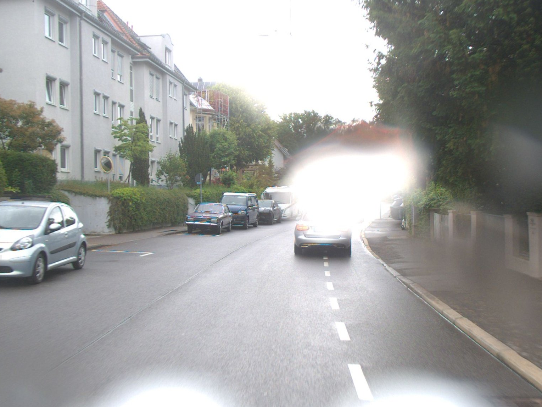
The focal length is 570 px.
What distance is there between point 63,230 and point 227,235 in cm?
1614

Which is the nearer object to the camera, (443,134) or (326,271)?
(443,134)

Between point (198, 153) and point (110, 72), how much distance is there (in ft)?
33.3

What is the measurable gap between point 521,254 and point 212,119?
45.2m

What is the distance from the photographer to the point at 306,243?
16.5 metres

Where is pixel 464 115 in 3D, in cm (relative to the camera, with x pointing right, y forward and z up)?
(351, 1032, 152)

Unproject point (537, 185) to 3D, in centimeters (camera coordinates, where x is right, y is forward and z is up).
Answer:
(518, 1099, 33)

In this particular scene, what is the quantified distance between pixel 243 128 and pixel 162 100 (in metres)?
22.8

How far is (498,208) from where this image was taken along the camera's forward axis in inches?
595

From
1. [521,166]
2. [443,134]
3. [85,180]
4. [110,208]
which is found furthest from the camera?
[85,180]

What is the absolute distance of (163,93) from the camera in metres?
41.1

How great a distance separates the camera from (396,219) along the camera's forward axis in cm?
4058

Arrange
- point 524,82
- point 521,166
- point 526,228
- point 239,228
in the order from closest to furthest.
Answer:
point 524,82 → point 521,166 → point 526,228 → point 239,228

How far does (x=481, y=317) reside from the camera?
303 inches

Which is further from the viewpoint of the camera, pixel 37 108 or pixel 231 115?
pixel 231 115

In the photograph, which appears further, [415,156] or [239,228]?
[239,228]

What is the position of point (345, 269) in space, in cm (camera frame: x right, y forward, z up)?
(186, 1417, -156)

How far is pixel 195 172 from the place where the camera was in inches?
1585

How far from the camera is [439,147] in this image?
11.0 meters

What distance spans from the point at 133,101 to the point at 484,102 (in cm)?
3167

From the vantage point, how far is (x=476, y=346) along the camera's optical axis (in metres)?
6.53

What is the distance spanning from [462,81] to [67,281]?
26.4 feet

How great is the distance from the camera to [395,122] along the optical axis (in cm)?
1140
